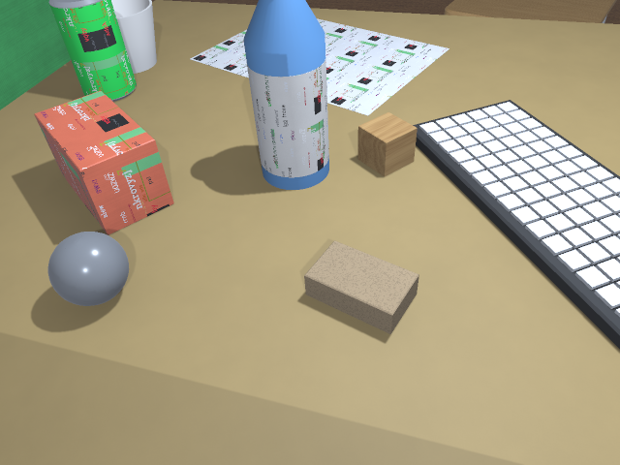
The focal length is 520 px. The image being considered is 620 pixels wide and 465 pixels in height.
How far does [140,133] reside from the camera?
1.480 ft

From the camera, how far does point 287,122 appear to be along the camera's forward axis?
44.7 cm

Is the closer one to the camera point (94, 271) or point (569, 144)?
point (94, 271)

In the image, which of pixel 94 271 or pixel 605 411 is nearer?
pixel 605 411

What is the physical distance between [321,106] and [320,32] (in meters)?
0.062

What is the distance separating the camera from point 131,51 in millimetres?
682

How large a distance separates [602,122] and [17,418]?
600mm

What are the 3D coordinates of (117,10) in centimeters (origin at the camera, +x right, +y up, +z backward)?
(-26.6, 30.8, -71.4)

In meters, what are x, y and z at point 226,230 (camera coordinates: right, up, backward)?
(-0.075, 0.002, -0.461)

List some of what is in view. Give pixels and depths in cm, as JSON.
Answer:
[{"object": "block", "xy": [387, 143], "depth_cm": 47.9}, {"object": "ball", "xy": [88, 268], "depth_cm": 36.8}, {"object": "box", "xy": [361, 286], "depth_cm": 37.3}]

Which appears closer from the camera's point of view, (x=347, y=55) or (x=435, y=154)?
(x=435, y=154)

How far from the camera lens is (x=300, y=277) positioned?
41.4 centimetres

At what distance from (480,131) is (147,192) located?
33.3 cm

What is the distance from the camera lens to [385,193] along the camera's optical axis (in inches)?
19.17

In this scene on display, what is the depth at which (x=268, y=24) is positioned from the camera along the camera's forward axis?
0.402 meters

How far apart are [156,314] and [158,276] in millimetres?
40

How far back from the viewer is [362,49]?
722 mm

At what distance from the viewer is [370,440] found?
31.3 cm
